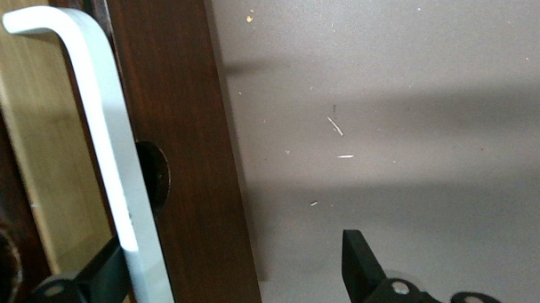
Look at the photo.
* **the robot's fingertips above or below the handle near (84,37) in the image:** below
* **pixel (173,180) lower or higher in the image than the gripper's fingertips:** higher
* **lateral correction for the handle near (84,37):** left
